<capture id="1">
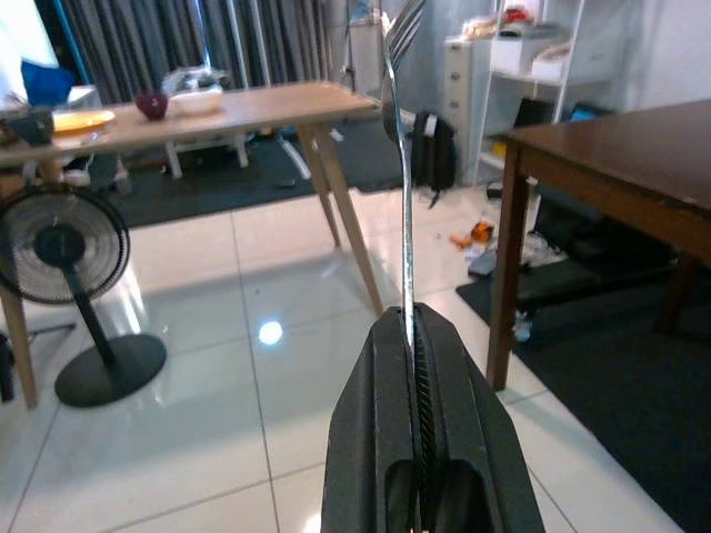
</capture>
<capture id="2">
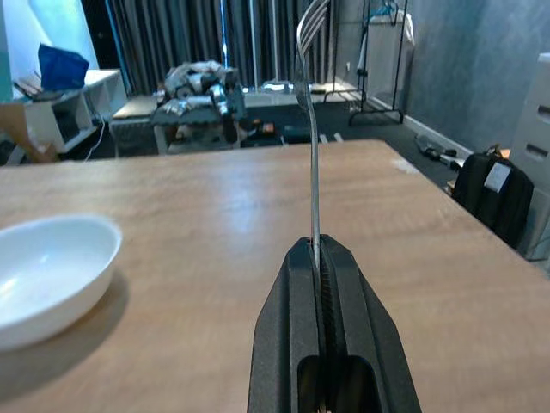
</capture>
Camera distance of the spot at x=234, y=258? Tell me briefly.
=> It's about 34.9 cm away.
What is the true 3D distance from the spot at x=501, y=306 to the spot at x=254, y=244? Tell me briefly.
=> The distance is about 22.7 cm.
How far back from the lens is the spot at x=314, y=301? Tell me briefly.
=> Depth: 7.4 cm.
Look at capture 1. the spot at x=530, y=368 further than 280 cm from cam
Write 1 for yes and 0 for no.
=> 0
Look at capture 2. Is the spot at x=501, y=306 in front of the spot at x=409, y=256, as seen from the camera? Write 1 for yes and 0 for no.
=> 1
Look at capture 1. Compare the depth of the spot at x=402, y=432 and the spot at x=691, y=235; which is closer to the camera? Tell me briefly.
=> The closer one is the spot at x=402, y=432.
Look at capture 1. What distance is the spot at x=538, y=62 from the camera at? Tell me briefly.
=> 181.4 cm or so.
